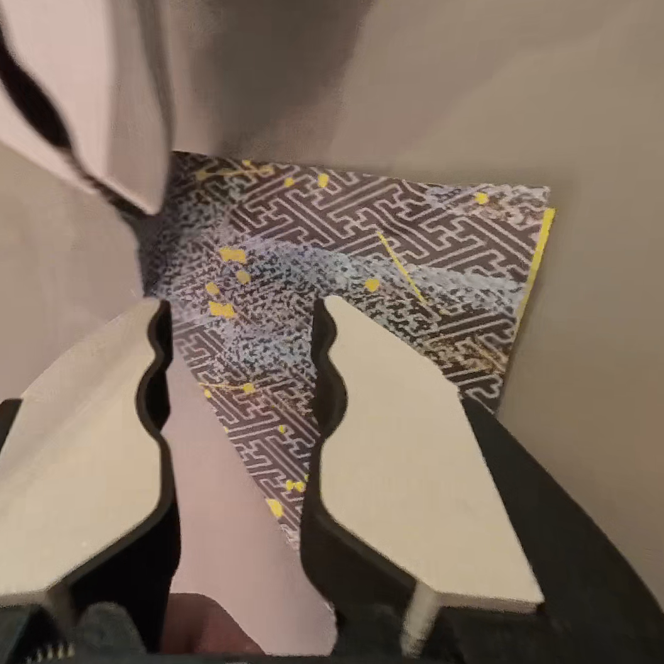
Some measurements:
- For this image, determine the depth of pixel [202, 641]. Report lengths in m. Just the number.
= 0.167
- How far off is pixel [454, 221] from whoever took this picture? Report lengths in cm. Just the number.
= 13.8
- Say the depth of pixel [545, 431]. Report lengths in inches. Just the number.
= 5.5
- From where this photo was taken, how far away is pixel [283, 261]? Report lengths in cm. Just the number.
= 15.0
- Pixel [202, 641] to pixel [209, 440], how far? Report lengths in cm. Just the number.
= 7.2
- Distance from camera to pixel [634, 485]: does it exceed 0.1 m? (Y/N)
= Y
